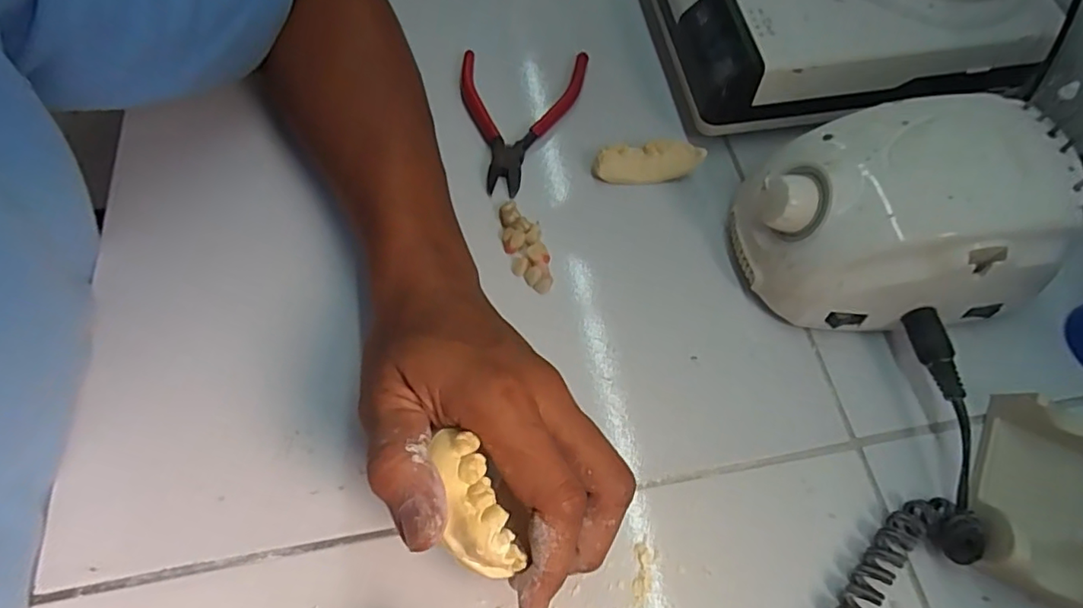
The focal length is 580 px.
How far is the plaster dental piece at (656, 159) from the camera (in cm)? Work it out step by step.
Endpoints: (591, 170), (707, 154)
Real size ≈ 7.3 cm
Apparent size = √((707 - 591)² + (170 - 154)²) = 117 px
Distance from the camera = focal length × real size / apparent size = 580 × 7.3 / 117 = 36.2 cm
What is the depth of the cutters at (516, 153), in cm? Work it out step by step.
Endpoints: (586, 53), (488, 194)
Real size ≈ 11.7 cm
Apparent size = √((586 - 488)² + (194 - 53)²) = 172 px
Distance from the camera = focal length × real size / apparent size = 580 × 11.7 / 172 = 39.5 cm
